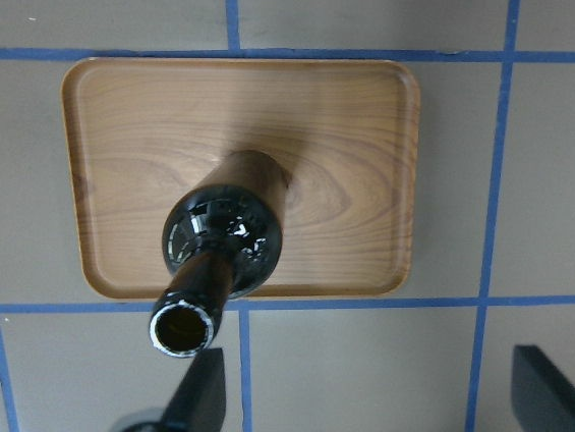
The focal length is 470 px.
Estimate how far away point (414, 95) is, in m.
0.422
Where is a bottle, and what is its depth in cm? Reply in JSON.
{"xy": [222, 230], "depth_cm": 26.8}
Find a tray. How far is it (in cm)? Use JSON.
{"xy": [153, 123], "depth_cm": 41.9}
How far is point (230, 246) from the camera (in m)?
0.263
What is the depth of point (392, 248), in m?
0.460
